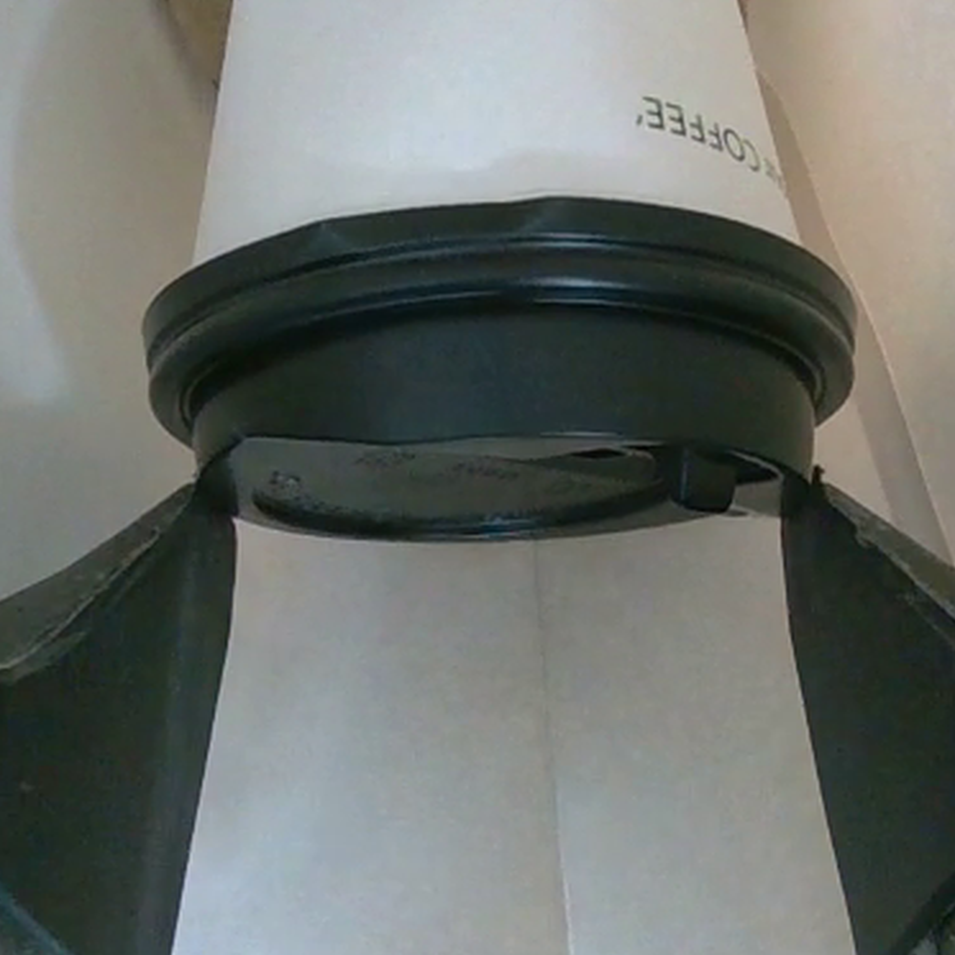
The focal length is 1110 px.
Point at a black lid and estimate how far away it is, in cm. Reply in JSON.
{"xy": [556, 364], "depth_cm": 11.7}
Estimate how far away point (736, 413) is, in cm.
12.3
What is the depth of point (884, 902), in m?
0.11
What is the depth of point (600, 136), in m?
0.13
